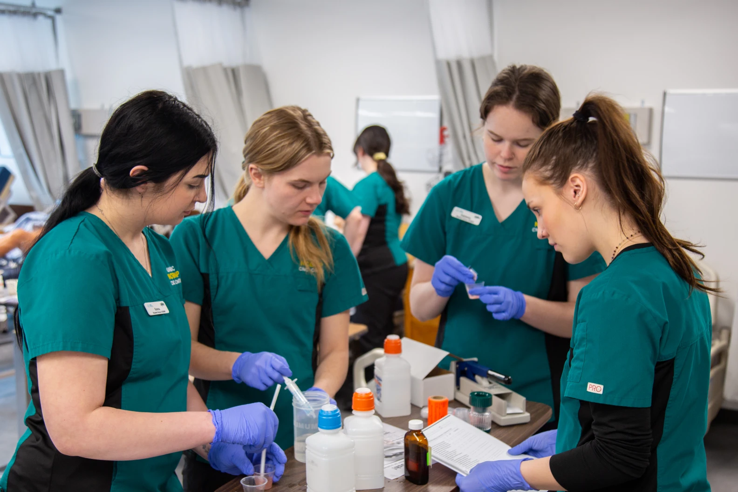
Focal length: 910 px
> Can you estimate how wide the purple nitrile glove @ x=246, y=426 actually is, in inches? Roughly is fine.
I'd put it at 3in.
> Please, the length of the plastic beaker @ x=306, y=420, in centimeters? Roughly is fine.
Approximately 15cm.
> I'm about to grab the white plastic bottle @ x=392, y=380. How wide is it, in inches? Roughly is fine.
I'd estimate 3in.
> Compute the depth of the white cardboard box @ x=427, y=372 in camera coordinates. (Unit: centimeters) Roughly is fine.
The white cardboard box @ x=427, y=372 sits about 212cm away.
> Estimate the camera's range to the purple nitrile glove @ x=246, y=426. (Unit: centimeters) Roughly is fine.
Maybe 169cm.
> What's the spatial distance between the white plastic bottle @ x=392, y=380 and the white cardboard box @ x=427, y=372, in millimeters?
96mm or so.
